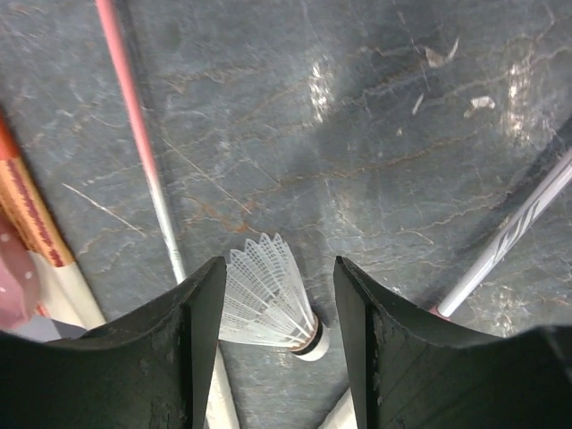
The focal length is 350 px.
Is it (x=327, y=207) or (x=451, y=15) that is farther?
(x=327, y=207)

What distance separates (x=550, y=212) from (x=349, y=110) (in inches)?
3.70

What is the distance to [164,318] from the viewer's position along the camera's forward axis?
0.083 meters

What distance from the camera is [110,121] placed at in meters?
0.199

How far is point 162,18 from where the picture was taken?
15.8cm

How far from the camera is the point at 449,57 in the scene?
0.422ft

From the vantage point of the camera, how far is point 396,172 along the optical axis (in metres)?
0.158

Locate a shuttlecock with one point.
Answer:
(268, 308)

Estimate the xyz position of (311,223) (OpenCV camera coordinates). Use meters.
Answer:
(0.015, 0.005, 0.187)

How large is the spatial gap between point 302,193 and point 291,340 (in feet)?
0.270

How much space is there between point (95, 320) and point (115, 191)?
15.7 cm

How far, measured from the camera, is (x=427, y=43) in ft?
0.422

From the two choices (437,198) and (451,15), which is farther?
(437,198)

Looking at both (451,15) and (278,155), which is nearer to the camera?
(451,15)

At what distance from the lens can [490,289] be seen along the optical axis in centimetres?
17.0

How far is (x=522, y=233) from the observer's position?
0.472 ft

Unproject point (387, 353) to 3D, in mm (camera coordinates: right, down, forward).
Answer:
(22, 30, 75)

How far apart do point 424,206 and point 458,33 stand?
0.235 feet
